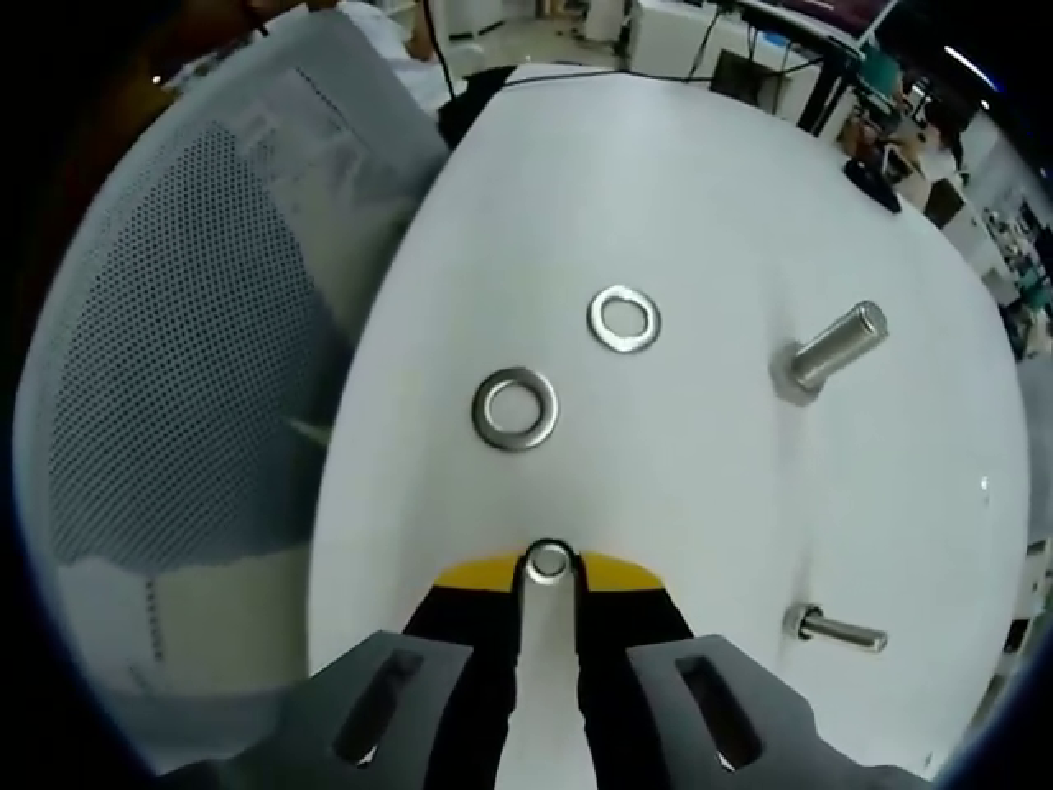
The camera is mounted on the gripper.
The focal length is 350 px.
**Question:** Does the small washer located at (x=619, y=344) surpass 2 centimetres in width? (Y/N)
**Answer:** Y.

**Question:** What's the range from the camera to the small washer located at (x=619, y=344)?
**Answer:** 150 millimetres.

